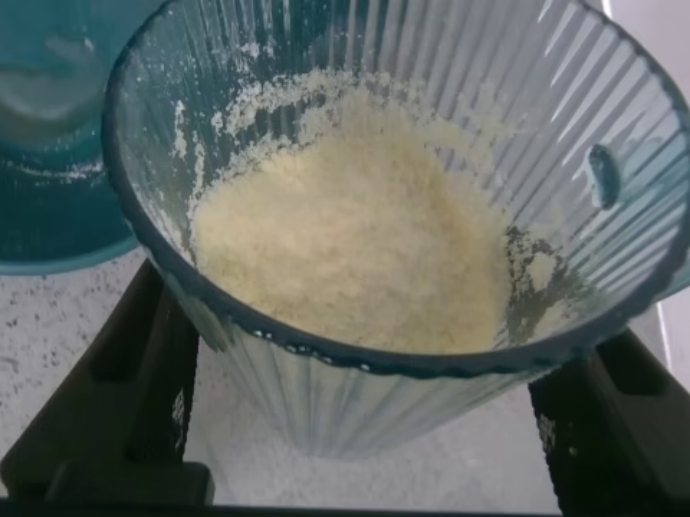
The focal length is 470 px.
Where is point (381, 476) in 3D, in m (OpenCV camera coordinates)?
(0.031, 0.189, 0.405)

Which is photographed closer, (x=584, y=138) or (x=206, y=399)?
(x=584, y=138)

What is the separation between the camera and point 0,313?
21.6cm

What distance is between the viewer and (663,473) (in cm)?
6.9

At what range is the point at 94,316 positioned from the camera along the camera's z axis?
0.786 feet

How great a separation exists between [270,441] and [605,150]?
29.7 centimetres

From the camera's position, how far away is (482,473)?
48.7 centimetres

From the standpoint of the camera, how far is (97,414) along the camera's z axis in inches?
2.72

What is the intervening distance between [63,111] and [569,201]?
0.688 ft

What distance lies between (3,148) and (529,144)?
207 mm

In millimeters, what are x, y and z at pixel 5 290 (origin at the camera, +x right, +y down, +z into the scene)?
(-165, 16, 215)

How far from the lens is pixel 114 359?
7.8 cm

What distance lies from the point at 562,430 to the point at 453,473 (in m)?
0.414

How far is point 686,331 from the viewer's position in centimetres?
56.6

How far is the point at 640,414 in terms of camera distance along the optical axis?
0.077m

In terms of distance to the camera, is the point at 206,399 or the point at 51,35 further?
the point at 206,399

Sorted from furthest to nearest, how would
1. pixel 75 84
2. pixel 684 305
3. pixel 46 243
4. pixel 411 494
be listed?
pixel 684 305 > pixel 411 494 > pixel 75 84 > pixel 46 243

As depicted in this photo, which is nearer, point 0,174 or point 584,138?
point 584,138

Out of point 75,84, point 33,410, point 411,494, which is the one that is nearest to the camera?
point 75,84

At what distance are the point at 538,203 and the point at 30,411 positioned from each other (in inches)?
10.40

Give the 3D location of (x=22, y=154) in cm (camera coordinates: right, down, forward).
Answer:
(-14.2, -4.6, 19.5)

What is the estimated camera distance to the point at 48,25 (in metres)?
0.193
